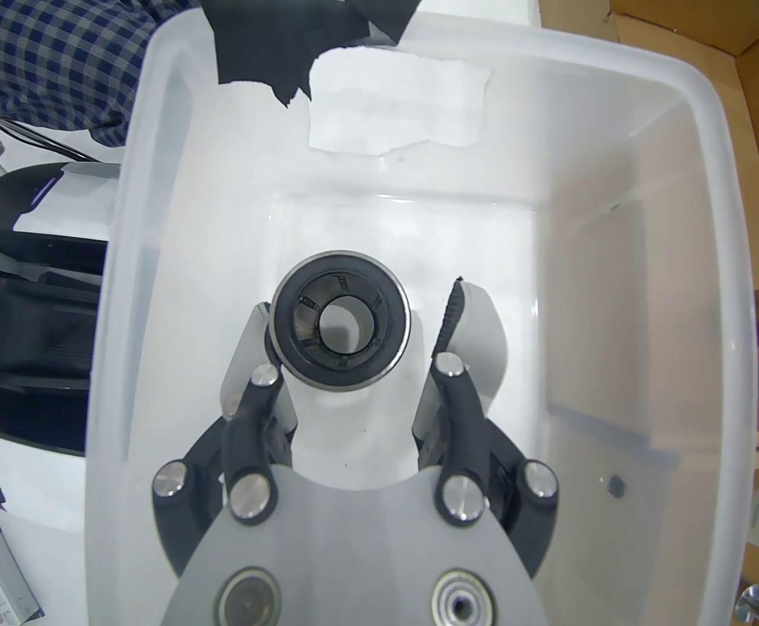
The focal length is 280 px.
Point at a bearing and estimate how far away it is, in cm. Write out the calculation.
Position in the image: (290, 323)
Edges: (308, 258), (371, 383)
Span in the image = sqrt((371 - 308)^2 + (383 - 258)^2) = 140 px
Real span: about 5.0 cm
Distance = focal length * real span / span in the image = 280 * 5.0 / 140 = 10.0 cm
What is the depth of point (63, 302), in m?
0.432
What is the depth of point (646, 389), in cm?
10.2
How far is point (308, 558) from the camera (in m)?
0.048
